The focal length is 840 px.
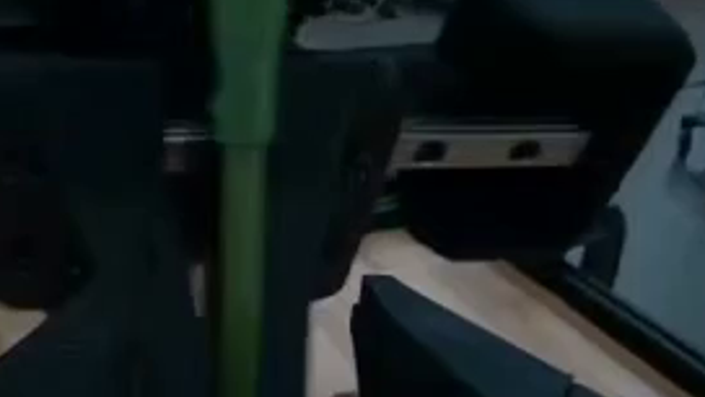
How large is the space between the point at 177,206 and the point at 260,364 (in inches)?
1.18

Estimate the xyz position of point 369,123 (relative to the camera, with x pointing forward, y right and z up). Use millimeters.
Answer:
(152, 2, 13)

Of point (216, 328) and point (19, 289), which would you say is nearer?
point (216, 328)

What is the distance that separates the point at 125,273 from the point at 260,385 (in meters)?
0.025

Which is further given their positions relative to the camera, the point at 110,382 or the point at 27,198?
the point at 27,198

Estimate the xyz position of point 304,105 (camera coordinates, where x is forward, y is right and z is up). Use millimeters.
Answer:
(137, -8, 15)

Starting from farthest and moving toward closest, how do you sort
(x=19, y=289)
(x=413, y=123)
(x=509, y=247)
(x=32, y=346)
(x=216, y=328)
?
1. (x=509, y=247)
2. (x=413, y=123)
3. (x=19, y=289)
4. (x=216, y=328)
5. (x=32, y=346)

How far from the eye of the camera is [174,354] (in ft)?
0.375

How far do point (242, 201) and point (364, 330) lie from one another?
3.4 centimetres

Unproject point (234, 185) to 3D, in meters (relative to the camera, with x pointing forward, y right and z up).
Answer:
(0.128, -0.018, 0.002)

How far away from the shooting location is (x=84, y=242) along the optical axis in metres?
0.121

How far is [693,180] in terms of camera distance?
2921 mm

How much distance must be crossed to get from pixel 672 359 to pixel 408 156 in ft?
1.500

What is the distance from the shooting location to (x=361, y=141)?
15.1cm

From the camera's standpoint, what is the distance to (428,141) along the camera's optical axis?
0.561 ft

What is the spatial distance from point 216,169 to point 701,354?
1.684 feet

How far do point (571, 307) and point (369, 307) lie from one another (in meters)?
0.557

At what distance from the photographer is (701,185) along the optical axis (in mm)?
2906

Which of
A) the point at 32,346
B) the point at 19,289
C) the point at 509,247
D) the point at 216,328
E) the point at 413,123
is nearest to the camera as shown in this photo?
the point at 32,346

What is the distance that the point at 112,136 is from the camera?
0.127 metres

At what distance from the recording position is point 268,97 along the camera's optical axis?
0.130 metres

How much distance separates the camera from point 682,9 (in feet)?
15.698

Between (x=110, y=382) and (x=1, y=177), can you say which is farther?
(x=1, y=177)
